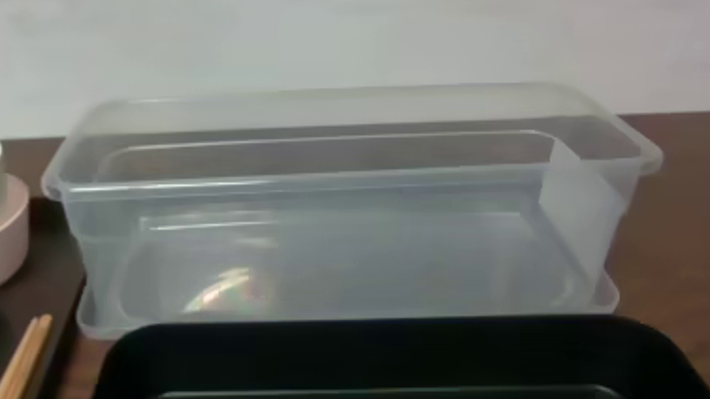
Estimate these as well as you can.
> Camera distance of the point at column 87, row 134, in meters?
0.355 m
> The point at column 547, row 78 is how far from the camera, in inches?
24.9 in
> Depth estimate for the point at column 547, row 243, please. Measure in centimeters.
41.0 cm
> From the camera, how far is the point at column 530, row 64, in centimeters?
62.3 cm
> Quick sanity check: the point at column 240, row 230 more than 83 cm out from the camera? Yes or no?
No
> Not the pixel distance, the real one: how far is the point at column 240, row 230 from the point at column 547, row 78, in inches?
15.8 in
